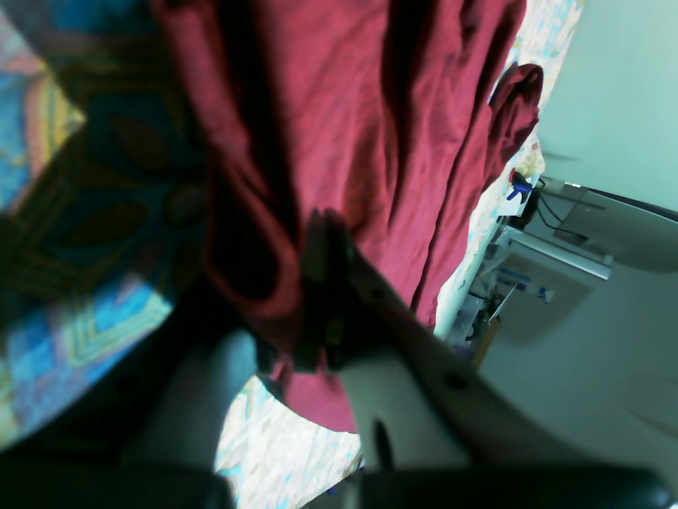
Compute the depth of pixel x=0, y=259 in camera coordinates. 6 centimeters
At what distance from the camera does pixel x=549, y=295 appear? 213 centimeters
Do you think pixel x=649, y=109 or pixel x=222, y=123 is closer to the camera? Pixel x=222, y=123
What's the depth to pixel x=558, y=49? 66 centimeters
